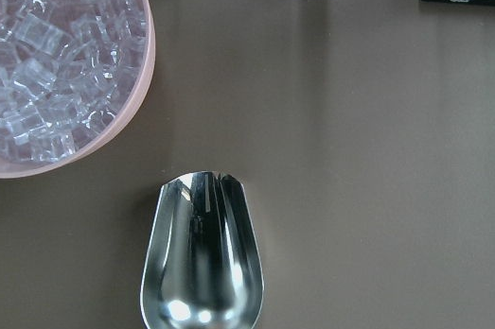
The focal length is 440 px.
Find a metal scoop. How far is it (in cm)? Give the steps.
Pixel: (203, 274)
Edges: (145, 267), (262, 284)
Size in pixels = √((262 − 145)² + (284 − 267)²) = 118 px
Actual size ≈ 9.5 cm
Distance = focal length × actual size / size in pixels = 440 × 9.5 / 118 = 35.4 cm
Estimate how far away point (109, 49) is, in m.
0.35
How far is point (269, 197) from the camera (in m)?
0.39
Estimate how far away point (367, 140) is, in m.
0.39
